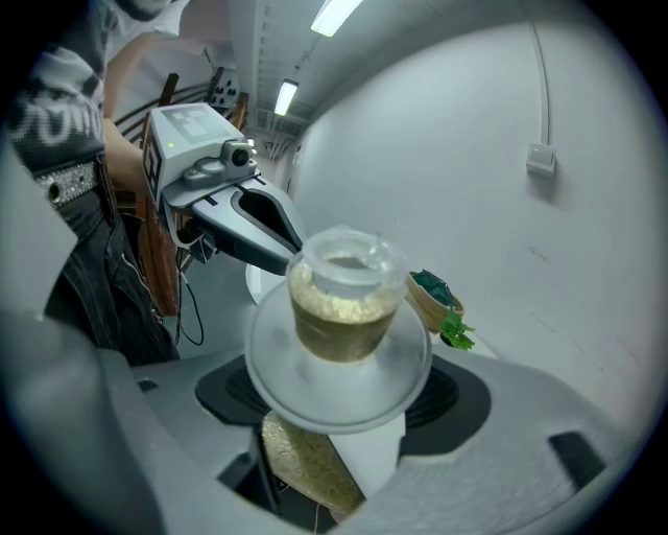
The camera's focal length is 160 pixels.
Prompt: Say the depth of point (439,162). Use feet.
Response: Estimated at 1.7 ft.

Prompt: How far would I have to move to get from point (277,206) to point (254,178) in a straight line in feet?
Response: Approximately 0.2 ft.

Prompt: Depth-wise, which is further back, point (295,190) or point (277,206)?
Response: Point (295,190), it's more distant.

Prompt: Is the camera more than 0.3 ft away from point (254,178)?
Response: yes

Prompt: So how far away from us is point (346,139) in this picture in feet?
Response: 4.3 ft or so.

